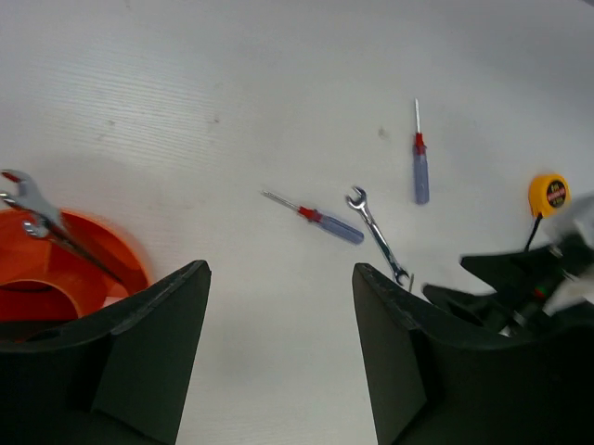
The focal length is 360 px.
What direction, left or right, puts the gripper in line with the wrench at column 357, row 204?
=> Right
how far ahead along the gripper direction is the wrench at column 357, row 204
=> 204 mm
